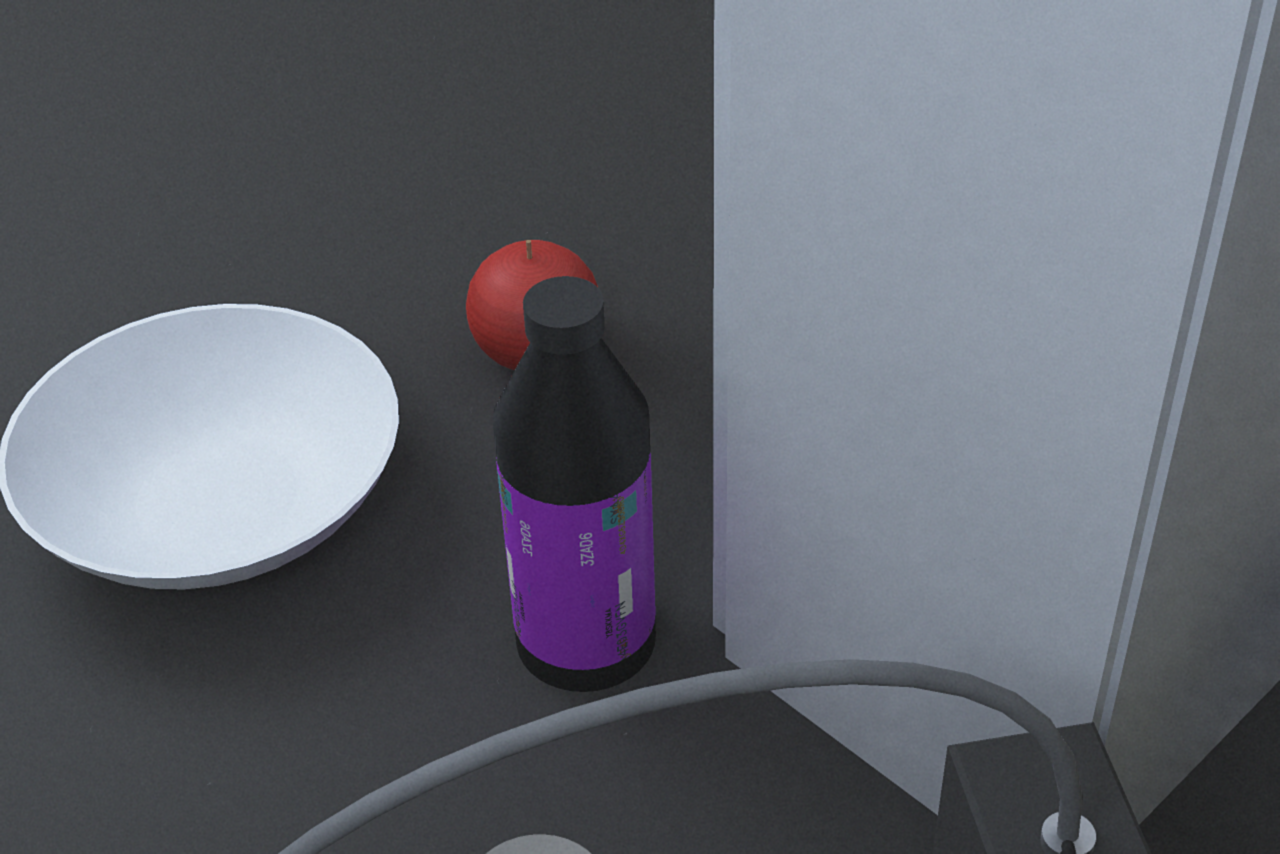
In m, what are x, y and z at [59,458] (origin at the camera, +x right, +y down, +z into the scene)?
(-0.273, 0.015, 0.901)

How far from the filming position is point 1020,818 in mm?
612

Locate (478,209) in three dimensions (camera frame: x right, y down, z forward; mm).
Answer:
(-90, -122, 1071)

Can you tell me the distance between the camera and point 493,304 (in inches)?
36.68

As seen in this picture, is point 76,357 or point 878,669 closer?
point 878,669

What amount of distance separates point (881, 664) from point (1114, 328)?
12.1 cm

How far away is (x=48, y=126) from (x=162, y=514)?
0.35 m

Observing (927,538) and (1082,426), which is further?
(927,538)

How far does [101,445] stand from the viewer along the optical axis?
0.92 metres

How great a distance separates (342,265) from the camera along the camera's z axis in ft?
3.40

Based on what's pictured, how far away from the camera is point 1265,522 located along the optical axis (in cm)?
68.5

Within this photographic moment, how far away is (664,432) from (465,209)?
0.21 meters

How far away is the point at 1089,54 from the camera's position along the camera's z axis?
514 mm

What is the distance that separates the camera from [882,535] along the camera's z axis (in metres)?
0.70

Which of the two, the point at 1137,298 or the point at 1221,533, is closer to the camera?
the point at 1137,298

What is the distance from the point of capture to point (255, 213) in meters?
1.07

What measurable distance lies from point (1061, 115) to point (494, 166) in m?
0.61
